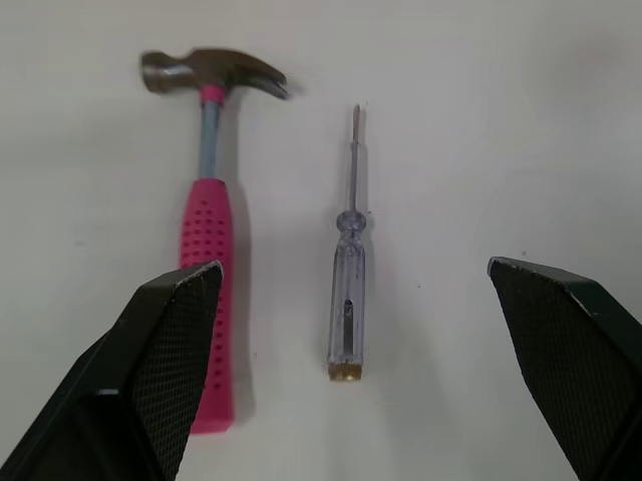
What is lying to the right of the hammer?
A screwdriver with a clear handle
Distance, the hammer seen at (205,251) to the point at (589,396)? Roughly is fine. Reply in plain English.
The distance separating the hammer seen at (205,251) and the point at (589,396) is roughly 5 inches.
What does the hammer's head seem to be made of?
Metal
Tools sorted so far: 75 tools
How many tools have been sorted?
75 tools
Looking at this photo, is the point at (589,396) farther from the camera than the point at (328,215)? (Y/N)
N.
Which object lies further away from the lens, the point at (141,75) or the point at (315,342)? Reply in plain English.
Checking the point at (141,75) against the point at (315,342), the farther from the camera turns out to be the point at (141,75).
What distance separates the hammer seen at (205,251) from the camera? Roughly is fine. Reply in plain English.
The photo places the hammer seen at (205,251) at a depth of 6 inches.
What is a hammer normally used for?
It is used for driving in and pulling out nails.
